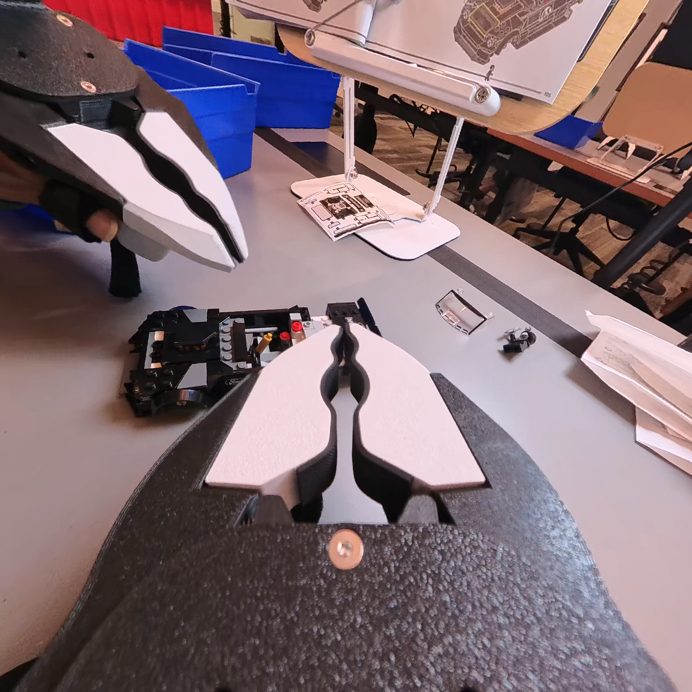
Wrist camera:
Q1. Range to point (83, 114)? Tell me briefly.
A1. Roughly 14.7 centimeters.

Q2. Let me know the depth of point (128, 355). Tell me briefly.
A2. Roughly 19.9 centimeters.

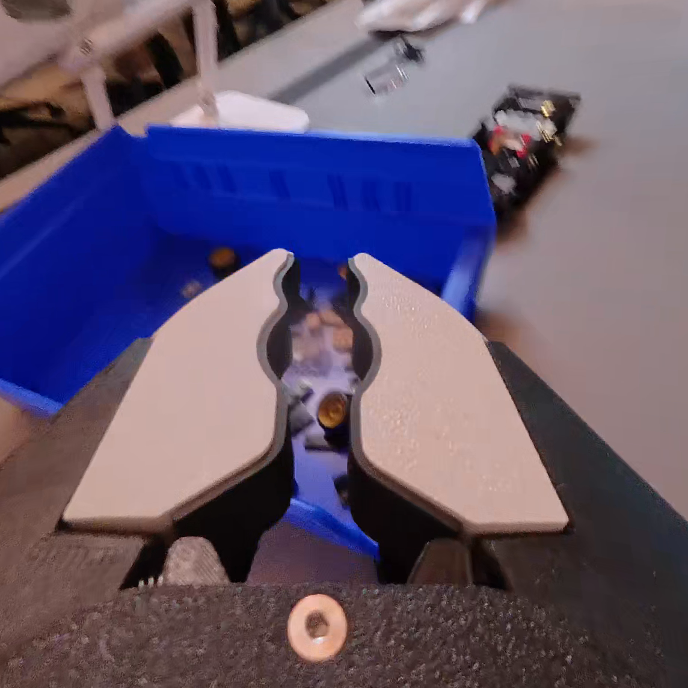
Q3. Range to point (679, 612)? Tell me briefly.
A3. Roughly 6.0 centimeters.

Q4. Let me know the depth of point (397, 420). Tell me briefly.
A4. Roughly 8.0 centimeters.

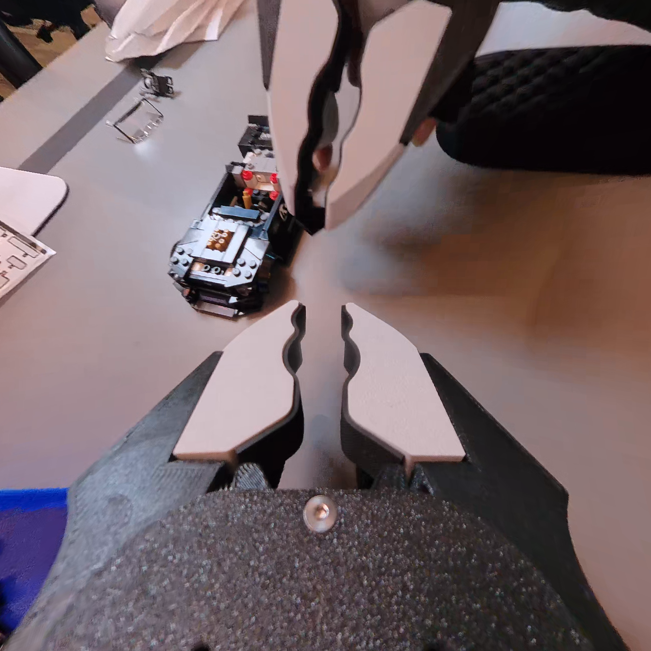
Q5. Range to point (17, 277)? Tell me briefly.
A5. Roughly 23.3 centimeters.

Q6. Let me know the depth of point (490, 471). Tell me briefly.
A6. Roughly 6.0 centimeters.

